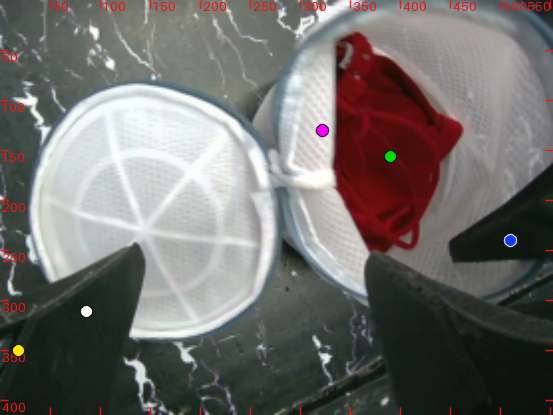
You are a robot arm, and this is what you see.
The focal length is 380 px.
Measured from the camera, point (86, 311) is 10cm away.
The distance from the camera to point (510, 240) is 20cm.
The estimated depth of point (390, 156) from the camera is 25cm.
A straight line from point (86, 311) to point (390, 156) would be 20cm long.
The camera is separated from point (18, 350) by 7cm.
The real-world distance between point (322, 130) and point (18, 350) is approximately 15cm.
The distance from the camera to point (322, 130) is 18cm.
